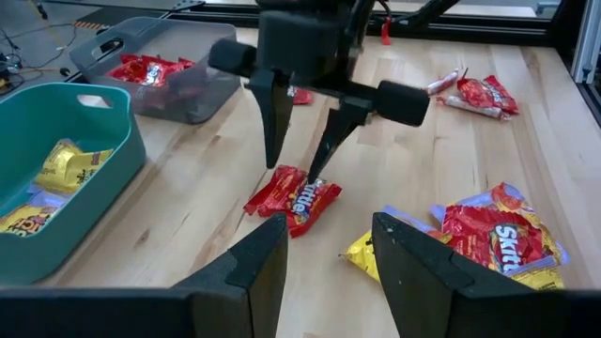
1. If the camera swivels sideways, in which direction, left or right, does the yellow packet seen at (23,222) get centred before it is lost?
Left.
2. Swinging the camera right or left: which one points it more away from the yellow packet seen at (23,222)?
Right.
